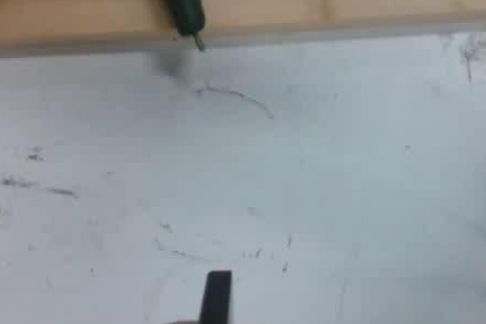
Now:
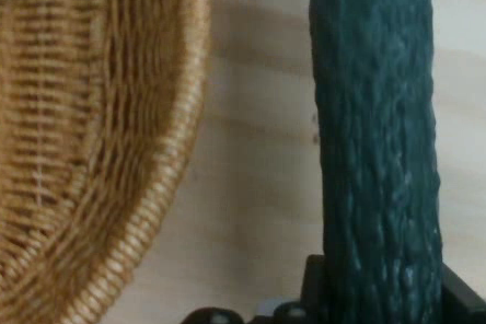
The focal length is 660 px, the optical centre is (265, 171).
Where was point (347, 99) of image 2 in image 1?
out of view
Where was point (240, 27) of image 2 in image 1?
out of view
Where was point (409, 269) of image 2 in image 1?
out of view
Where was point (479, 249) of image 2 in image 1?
out of view
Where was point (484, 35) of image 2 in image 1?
out of view
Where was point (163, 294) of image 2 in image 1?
out of view
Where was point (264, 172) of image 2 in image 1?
out of view
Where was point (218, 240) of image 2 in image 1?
out of view
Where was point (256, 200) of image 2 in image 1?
out of view
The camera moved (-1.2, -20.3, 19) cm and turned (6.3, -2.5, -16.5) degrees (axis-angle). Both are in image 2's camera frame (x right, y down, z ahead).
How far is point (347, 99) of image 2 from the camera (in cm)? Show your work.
Same point in image 1: out of view, so can't triangulate
Depth by eye ≈ 14.4 cm
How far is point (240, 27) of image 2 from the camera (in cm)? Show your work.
Same point in image 1: out of view, so can't triangulate
Depth by eye ≈ 26.0 cm
